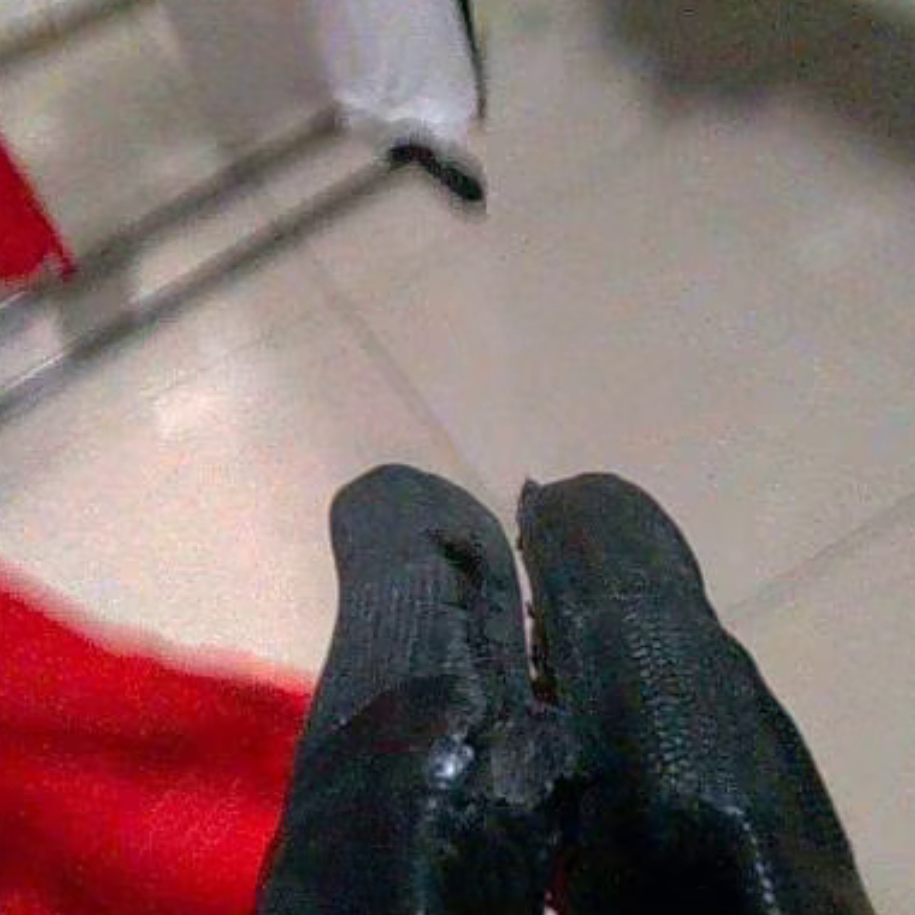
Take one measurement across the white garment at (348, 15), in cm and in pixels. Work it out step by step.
True size ≈ 30.9 cm
Opposite edges: (172, 15), (461, 15)
Apparent size = 461 − 172 = 289 px
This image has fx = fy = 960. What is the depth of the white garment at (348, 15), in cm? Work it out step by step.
Depth = focal length × true size ÷ apparent size = 960 × 30.9 ÷ 289 = 102.6 cm
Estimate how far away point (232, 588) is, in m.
0.889
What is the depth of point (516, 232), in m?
1.057
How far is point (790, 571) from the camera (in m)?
0.800
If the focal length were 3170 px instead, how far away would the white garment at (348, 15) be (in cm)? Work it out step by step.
Depth = focal length × true size ÷ apparent size = 3170 × 30.9 ÷ 289 = 338.9 cm
